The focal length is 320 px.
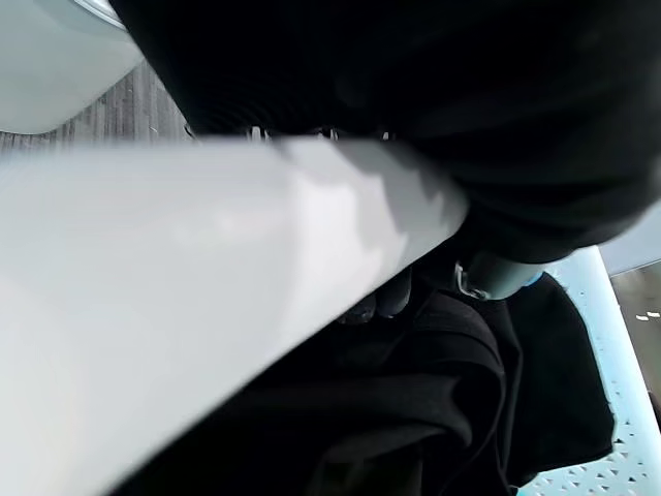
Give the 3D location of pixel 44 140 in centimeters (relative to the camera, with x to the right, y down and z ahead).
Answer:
(-59.4, -25.9, 66.1)

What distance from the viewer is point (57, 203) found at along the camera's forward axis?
0.045 metres

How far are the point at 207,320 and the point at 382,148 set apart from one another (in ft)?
0.164

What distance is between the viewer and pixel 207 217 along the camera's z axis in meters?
0.056

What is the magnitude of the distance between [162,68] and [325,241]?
57mm

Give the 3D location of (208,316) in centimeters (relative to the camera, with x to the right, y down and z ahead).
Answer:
(-2.4, 0.9, 6.1)

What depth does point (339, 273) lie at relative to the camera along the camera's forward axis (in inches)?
2.85

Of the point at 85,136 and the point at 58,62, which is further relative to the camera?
the point at 85,136

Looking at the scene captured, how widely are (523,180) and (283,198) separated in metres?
0.046

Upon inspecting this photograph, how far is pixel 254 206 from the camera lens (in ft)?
0.198

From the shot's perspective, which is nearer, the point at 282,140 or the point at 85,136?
the point at 282,140

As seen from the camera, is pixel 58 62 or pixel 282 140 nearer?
pixel 282 140

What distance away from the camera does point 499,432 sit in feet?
0.451

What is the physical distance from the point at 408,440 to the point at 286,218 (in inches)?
3.49

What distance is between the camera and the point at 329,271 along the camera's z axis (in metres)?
0.070

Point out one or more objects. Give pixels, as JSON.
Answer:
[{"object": "black clothing", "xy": [413, 413]}]

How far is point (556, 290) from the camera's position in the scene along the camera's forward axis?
0.200 metres

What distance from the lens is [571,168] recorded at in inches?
2.37
